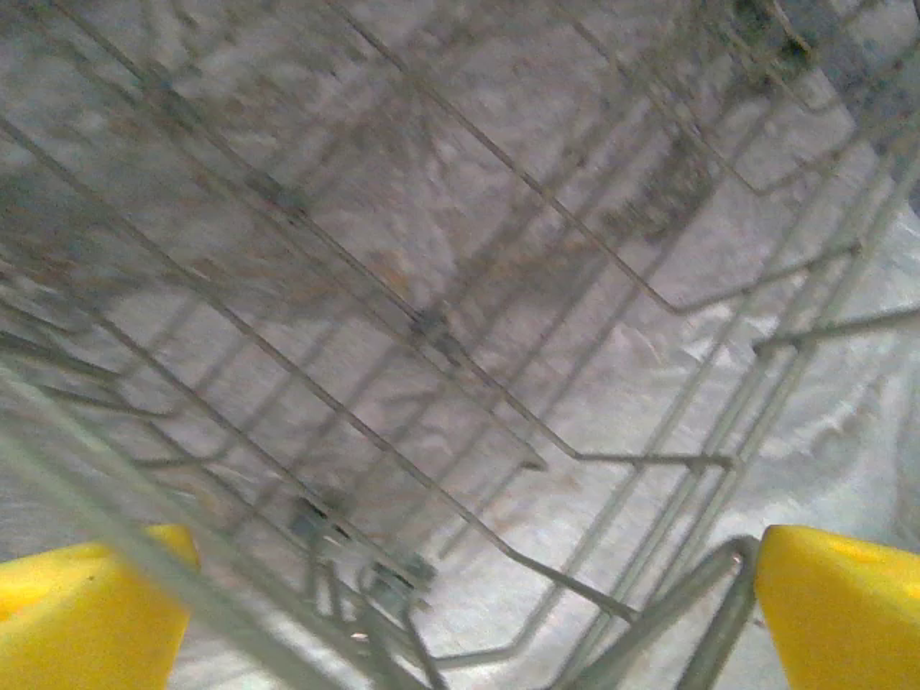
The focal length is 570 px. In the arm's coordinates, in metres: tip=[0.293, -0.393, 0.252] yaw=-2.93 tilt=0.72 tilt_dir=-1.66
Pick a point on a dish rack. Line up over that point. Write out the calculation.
Dish rack: pixel (279, 351)
Spot straight below the gripper: (369, 503)
Offset right in the image ≈ -0.053 m
Offset up in the image ≈ 0.081 m
Image right, in the arm's axes = (cos(yaw), sin(yaw)) = (cos(-2.93), sin(-2.93)) = (-0.978, -0.210)
Image up, in the arm's axes = (-sin(yaw), cos(yaw)) = (0.210, -0.978)
Move = offset right × image right + offset up × image up = -0.053 × (-0.978, -0.210) + 0.081 × (0.210, -0.978) = (0.069, -0.068) m
New position = tip + move = (0.293, -0.393) + (0.069, -0.068) = (0.362, -0.461) m
Length of the move = √(0.069² + (-0.068)²) = 0.097 m
Lined up already (within 0.02 m)? 0.097 ≥ 0.02, so no
